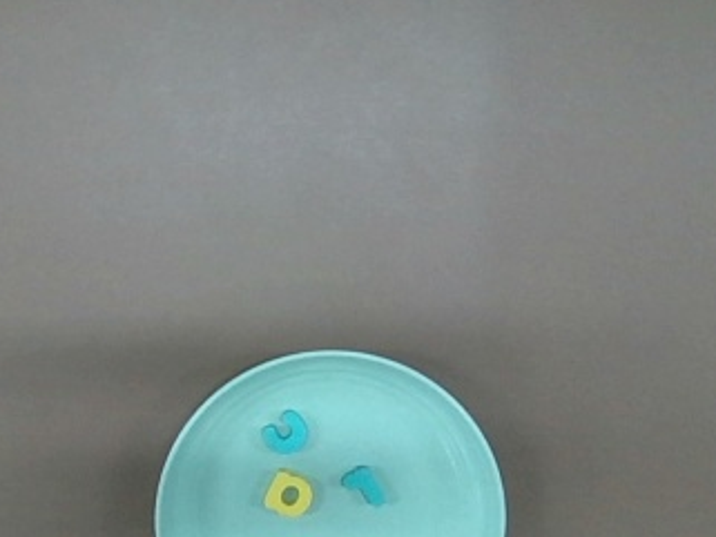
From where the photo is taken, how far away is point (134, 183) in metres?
0.486

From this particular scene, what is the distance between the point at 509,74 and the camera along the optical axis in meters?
0.505

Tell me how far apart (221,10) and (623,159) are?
24.3cm

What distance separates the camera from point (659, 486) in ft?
1.732

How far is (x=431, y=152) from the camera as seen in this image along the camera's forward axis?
0.503m

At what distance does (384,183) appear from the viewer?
50.1 centimetres

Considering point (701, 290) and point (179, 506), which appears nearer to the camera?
point (179, 506)

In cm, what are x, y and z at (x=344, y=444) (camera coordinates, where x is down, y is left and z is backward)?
(10.2, 0.9, -50.1)

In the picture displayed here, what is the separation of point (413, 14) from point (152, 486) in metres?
0.311

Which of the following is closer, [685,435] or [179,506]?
[179,506]

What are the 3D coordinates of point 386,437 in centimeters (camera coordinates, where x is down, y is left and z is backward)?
(9.8, -1.6, -50.3)

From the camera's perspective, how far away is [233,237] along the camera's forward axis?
1.620 feet

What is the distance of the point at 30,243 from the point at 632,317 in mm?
351

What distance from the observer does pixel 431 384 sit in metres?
0.480

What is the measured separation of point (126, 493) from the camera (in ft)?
1.627

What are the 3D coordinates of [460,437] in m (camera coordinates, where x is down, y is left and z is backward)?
(0.096, -0.057, -0.497)

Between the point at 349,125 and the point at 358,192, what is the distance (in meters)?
0.038

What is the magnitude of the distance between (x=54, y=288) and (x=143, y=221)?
0.065 meters

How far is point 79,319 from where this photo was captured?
1.599ft

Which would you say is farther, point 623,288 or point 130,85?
point 623,288

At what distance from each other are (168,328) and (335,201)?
121mm
